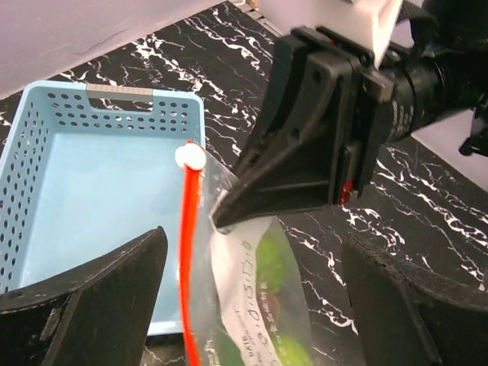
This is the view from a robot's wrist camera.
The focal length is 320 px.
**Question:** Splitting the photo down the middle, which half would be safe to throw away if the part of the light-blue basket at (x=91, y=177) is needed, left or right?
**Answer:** right

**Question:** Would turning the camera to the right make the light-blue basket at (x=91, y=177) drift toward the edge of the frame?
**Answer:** yes

